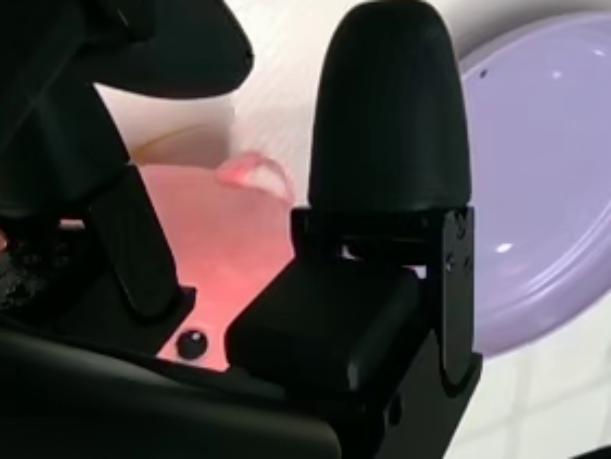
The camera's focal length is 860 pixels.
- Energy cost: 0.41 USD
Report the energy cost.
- The energy cost is 0.41 USD.
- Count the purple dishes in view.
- There is one purple dish.
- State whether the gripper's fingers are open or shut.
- Open
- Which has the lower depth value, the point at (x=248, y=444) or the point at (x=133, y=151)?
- The point at (x=248, y=444).
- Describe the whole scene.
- Black robotic gripper fingers fill much of the view, reaching over a pale surface. Behind them is a soft-looking pink object with a dark round spot near its lower end. A shiny light purple dish sits on the right, partly cut off by the edge of the photo.
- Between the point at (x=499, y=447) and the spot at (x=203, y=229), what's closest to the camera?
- The spot at (x=203, y=229).
